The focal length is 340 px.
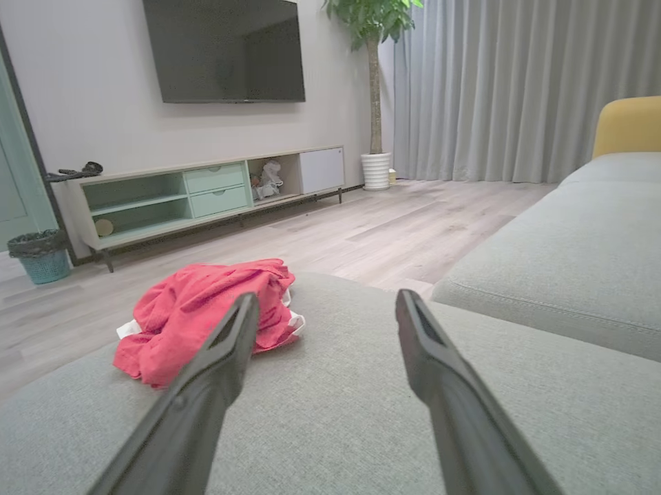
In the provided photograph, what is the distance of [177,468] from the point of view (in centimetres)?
5.7

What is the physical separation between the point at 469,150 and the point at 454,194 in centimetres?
85.4

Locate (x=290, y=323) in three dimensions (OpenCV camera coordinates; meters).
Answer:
(-0.044, 0.083, 0.361)

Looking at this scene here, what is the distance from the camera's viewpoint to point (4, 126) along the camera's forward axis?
2.125m

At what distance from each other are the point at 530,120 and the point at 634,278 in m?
3.291

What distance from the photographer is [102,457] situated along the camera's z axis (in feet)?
0.829

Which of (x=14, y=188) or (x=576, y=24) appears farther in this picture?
(x=576, y=24)

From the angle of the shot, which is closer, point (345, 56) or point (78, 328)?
point (78, 328)

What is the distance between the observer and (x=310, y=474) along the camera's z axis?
218 millimetres

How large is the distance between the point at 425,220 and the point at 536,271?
1809 millimetres

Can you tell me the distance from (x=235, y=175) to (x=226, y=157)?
0.369 metres

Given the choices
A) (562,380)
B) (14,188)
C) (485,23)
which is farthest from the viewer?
(485,23)

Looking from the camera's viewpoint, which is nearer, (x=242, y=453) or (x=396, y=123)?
(x=242, y=453)

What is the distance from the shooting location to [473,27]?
11.067 ft

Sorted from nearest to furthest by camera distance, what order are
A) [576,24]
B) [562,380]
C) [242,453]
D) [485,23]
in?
[242,453] → [562,380] → [576,24] → [485,23]

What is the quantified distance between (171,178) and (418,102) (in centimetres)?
289.9

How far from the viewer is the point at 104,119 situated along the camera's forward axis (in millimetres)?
1958

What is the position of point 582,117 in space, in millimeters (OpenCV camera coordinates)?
(2162, -1112, 2986)

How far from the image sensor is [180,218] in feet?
7.128

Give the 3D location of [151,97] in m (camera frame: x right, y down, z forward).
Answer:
(-1.112, -0.927, 2.134)

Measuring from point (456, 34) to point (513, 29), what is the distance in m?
0.538

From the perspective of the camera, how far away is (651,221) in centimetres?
71.1

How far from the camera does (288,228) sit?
2422 mm
